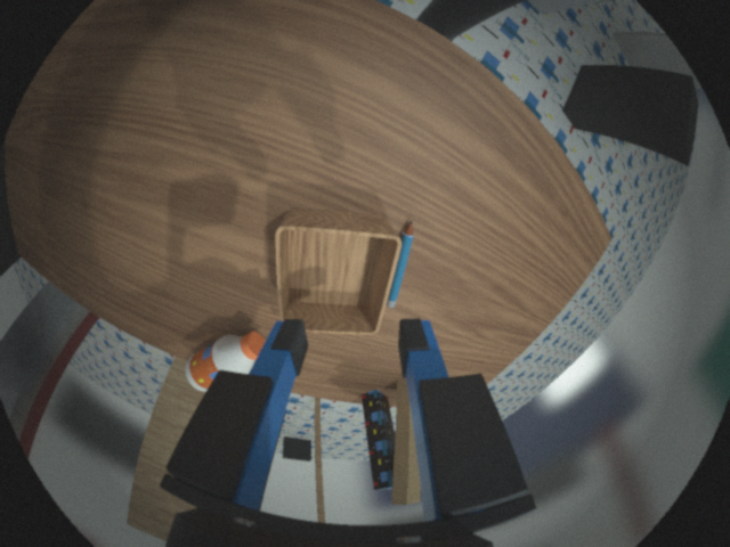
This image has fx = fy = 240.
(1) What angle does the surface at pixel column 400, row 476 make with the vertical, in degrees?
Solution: Roughly 0°
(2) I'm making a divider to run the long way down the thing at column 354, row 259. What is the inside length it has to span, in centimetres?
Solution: Roughly 9.9 cm
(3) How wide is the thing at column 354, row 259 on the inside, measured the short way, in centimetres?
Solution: Roughly 8.7 cm
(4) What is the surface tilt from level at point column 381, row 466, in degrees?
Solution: Roughly 90°
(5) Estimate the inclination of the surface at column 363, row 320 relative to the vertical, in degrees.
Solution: Roughly 0°
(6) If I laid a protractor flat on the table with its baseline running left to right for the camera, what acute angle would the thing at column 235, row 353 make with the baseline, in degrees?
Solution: Roughly 31°
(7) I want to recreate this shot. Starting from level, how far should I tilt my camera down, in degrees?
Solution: Roughly 56°
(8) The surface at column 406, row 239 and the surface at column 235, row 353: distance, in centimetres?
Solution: Roughly 21.9 cm
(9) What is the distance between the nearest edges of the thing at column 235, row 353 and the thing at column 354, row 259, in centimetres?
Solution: Roughly 5.7 cm
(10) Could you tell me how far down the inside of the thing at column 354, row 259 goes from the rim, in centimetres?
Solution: Roughly 4.0 cm
